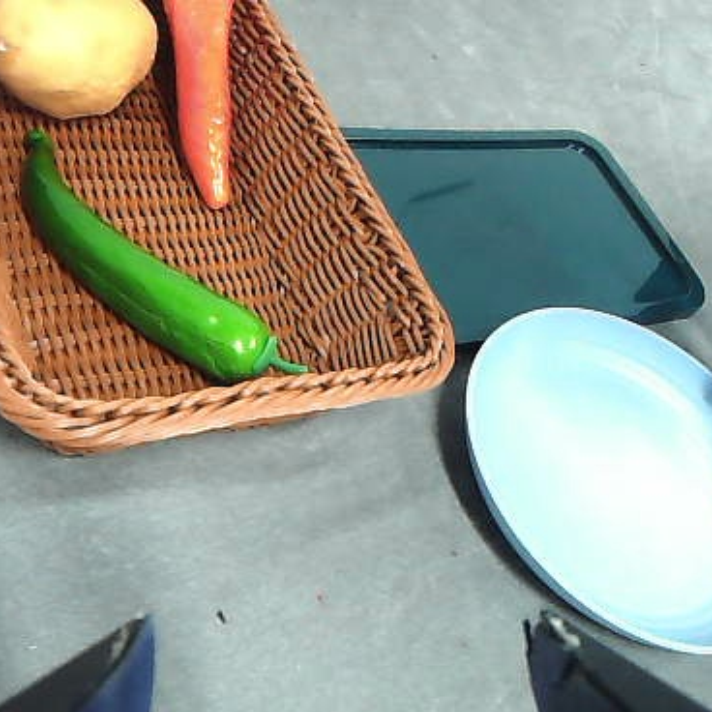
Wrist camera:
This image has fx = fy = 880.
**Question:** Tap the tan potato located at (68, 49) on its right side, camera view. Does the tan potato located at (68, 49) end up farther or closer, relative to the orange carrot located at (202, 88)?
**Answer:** Farther

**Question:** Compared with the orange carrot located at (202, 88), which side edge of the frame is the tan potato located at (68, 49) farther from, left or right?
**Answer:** Right

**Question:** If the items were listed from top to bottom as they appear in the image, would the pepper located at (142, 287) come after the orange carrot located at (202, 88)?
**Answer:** Yes

